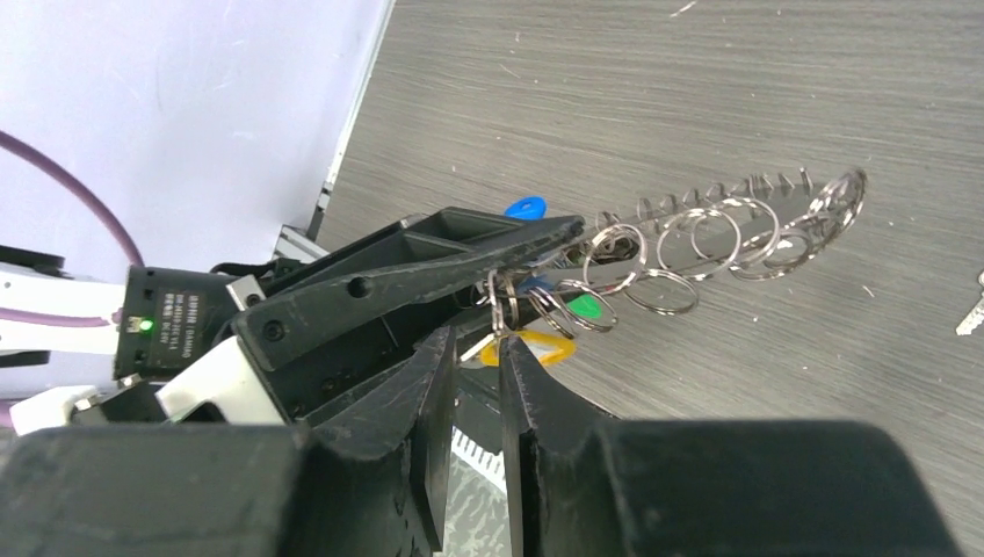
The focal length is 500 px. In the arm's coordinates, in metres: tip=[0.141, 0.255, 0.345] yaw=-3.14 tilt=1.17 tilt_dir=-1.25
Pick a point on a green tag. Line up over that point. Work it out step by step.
Green tag: pixel (585, 308)
Going straight down, the gripper lands at: (723, 367)
Error right in the image ≈ 0.016 m (measured in the arm's xy plane; from this camera angle, the point appears left of the landing spot)
Error up in the image ≈ 0.014 m
Image right, in the arm's axes = (cos(yaw), sin(yaw)) = (cos(-3.14), sin(-3.14)) = (-1.000, -0.002)
Image up, in the arm's axes = (-sin(yaw), cos(yaw)) = (0.002, -1.000)
Move = error right × image right + error up × image up = 0.016 × (-1.000, -0.002) + 0.014 × (0.002, -1.000) = (-0.016, -0.014) m
Goal = tip + move = (0.141, 0.255) + (-0.016, -0.014) = (0.125, 0.241) m
Length of the move = √((-0.016)² + (-0.014)²) = 0.021 m
Lined up already (within 0.02 m)? 0.021 ≥ 0.02, so no
